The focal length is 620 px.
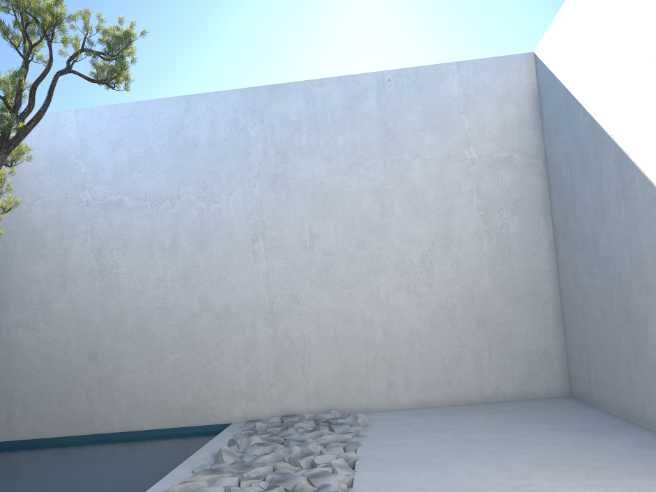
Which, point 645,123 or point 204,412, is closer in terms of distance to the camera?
point 645,123

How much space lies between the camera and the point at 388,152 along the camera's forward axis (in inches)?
201

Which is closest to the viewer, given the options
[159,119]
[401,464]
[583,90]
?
[401,464]

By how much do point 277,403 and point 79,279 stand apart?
6.44ft

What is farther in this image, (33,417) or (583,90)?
(33,417)

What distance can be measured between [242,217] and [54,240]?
5.34ft

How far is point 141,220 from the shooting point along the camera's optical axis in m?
5.18

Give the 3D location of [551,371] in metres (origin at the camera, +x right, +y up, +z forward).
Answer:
(1.76, -0.98, 4.81)

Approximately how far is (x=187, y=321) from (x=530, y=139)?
3.14 metres

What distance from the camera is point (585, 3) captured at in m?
3.94

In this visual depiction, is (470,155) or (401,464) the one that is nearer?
(401,464)

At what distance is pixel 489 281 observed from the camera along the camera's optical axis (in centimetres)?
492

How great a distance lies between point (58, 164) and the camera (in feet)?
17.3

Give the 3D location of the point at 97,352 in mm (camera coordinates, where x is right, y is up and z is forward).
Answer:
(-1932, -894, 5085)

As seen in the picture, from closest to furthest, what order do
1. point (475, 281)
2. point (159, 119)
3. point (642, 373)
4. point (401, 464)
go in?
point (401, 464) → point (642, 373) → point (475, 281) → point (159, 119)

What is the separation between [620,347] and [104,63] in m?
3.30

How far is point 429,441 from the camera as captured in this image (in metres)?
3.59

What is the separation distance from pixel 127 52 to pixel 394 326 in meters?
2.88

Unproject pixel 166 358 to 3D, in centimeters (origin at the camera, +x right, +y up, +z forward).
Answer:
(-133, -93, 504)

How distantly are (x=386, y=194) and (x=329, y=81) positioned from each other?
41.3 inches

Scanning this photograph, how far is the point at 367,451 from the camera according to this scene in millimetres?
3457

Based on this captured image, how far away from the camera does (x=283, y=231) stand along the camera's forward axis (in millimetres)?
5083

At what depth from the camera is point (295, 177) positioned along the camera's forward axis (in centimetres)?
513
